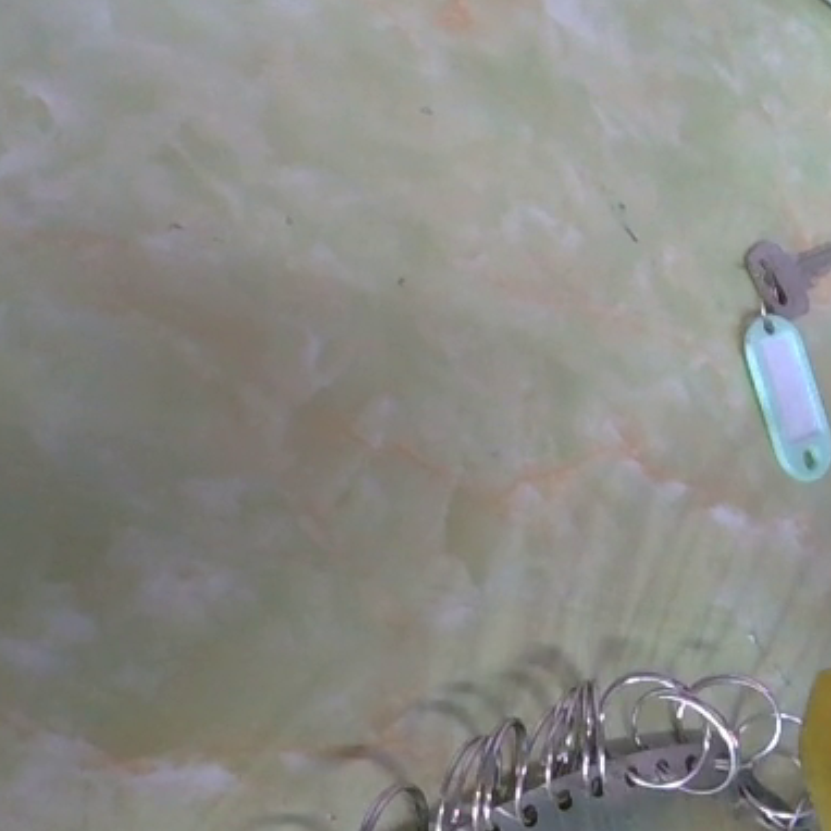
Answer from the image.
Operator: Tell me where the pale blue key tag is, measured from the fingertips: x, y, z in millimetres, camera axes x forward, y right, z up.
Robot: 150, 112, 42
